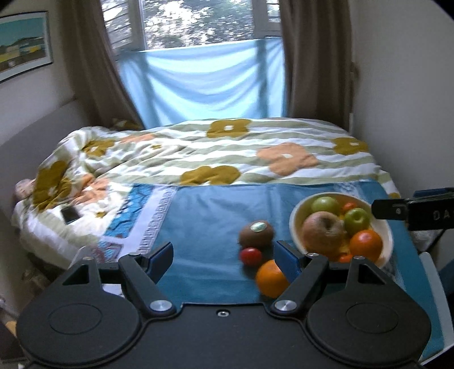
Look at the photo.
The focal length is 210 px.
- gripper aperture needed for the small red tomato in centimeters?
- 3.7 cm
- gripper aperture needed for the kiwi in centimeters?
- 6.0 cm
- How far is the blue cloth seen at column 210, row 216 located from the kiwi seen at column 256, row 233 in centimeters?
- 12.7 cm
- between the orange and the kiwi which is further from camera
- the kiwi
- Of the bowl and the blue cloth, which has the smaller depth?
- the bowl
